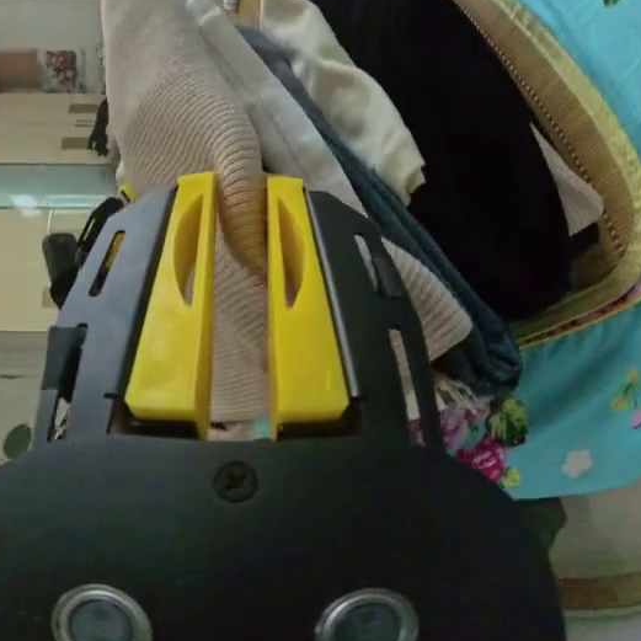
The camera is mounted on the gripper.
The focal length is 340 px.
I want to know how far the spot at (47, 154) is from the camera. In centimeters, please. roughly 210.5 cm
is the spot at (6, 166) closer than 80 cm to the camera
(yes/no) no
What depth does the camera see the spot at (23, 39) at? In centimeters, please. roughly 160.8 cm
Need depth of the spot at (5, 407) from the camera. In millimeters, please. roughly 2106 mm
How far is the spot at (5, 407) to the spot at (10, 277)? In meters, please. roughly 1.179 m
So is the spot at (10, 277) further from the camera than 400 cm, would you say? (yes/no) no
